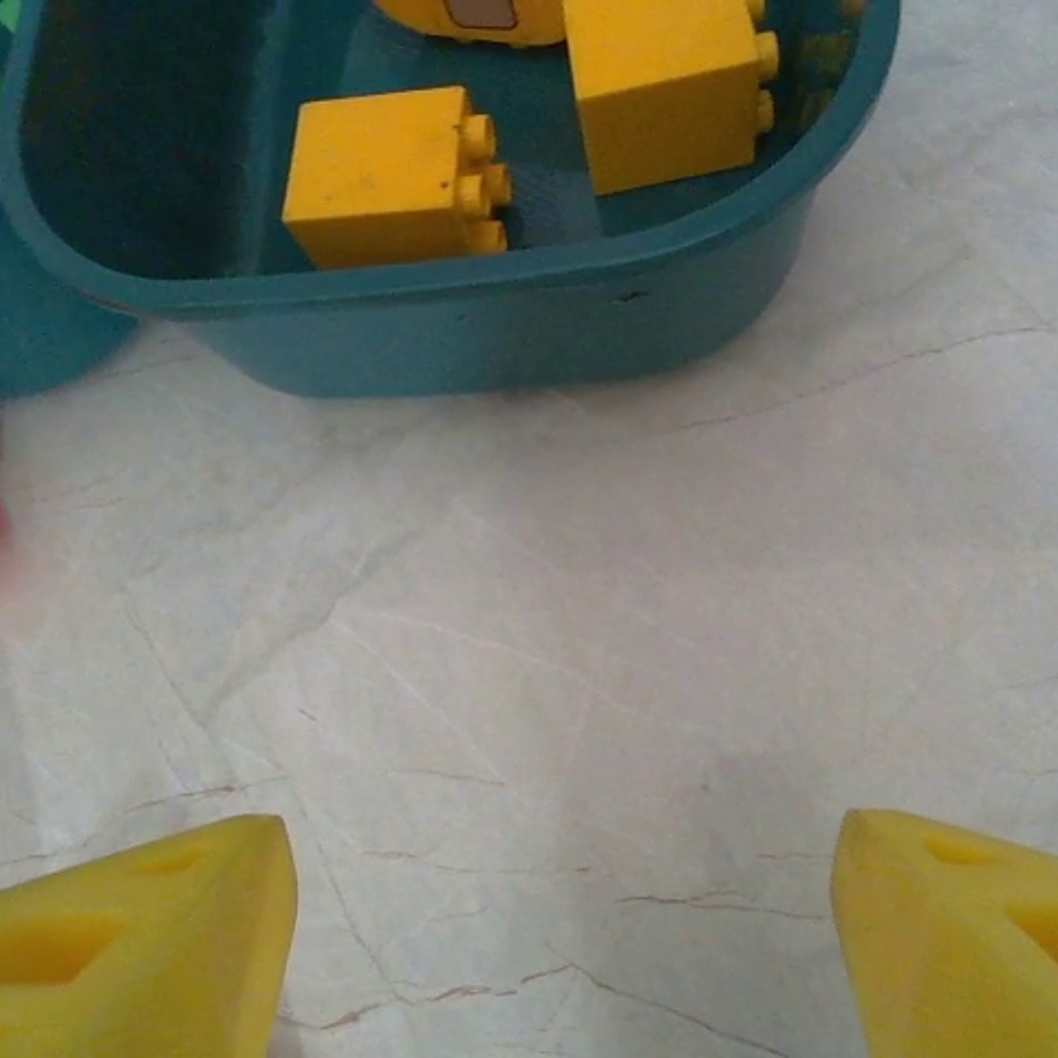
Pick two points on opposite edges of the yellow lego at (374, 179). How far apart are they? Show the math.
Actual size ≈ 5.0 cm
Opposite edges: (286, 189), (505, 166)
Size in the image = sqrt((505 - 286)^2 + (189 - 166)^2) = 220 px
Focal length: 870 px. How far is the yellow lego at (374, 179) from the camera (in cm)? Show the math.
Distance = focal length * actual size / size in the image = 870 * 5.0 / 220 = 19.8 cm
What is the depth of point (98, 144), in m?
0.181
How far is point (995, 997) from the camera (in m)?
0.061
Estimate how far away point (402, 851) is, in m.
0.177
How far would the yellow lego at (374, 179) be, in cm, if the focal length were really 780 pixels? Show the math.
Distance = focal length * actual size / size in the image = 780 * 5.0 / 220 = 17.7 cm
